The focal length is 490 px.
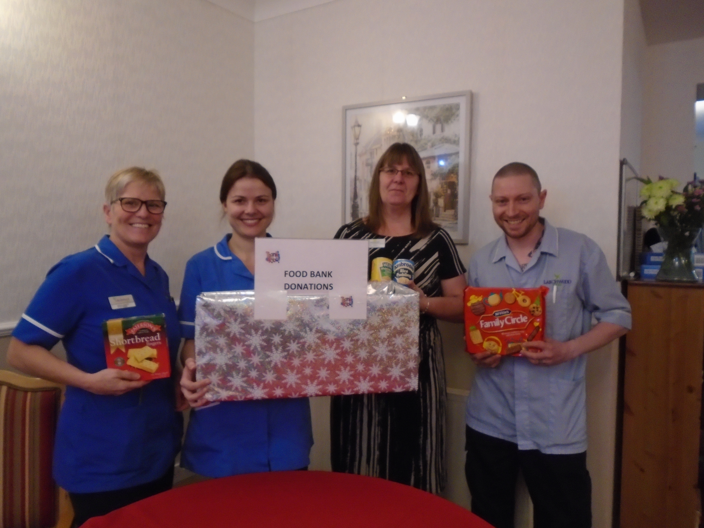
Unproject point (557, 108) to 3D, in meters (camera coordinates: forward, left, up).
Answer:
(2.10, -0.89, 0.68)

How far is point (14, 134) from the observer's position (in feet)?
6.13

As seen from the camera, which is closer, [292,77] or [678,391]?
[678,391]

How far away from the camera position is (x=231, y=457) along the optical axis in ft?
4.33

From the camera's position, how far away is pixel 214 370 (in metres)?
1.21

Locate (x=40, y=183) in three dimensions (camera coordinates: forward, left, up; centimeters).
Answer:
(195, 126, 32)

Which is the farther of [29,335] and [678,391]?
[678,391]

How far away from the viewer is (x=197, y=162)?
8.69 ft

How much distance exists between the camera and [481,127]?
7.47 ft

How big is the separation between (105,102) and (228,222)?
2.47 ft

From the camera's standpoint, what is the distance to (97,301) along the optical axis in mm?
1296

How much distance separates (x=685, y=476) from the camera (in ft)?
6.70

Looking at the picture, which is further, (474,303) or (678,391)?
(678,391)

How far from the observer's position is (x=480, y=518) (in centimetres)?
106

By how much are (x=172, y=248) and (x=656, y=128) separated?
291 cm

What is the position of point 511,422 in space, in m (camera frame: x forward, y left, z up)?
(1.69, -0.56, -0.55)

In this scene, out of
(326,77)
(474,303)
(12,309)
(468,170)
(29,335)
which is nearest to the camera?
(29,335)

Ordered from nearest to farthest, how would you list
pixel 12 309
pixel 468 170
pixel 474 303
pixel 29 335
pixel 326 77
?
pixel 29 335
pixel 474 303
pixel 12 309
pixel 468 170
pixel 326 77

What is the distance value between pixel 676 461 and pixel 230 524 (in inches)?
77.1

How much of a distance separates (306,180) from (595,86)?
1521mm

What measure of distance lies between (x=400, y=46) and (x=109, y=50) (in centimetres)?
138

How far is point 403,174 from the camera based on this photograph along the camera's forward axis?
178 cm

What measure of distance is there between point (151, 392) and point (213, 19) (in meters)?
2.19
